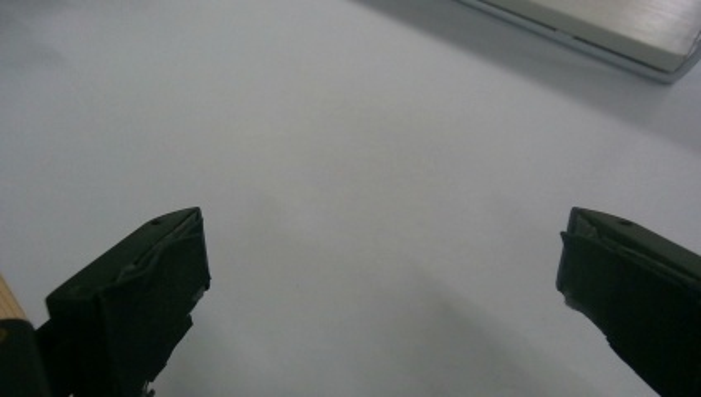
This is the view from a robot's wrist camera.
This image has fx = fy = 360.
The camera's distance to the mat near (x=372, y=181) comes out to 6.4 inches.
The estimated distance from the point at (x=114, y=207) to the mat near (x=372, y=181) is 4.5 inches.
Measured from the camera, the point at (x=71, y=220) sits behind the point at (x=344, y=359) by 1.2 inches.
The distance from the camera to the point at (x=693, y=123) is 6.8 inches.
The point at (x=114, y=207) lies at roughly 6.2 inches from the camera.
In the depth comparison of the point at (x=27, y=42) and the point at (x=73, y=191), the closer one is the point at (x=73, y=191).
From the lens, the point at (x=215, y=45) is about 8.4 inches away.
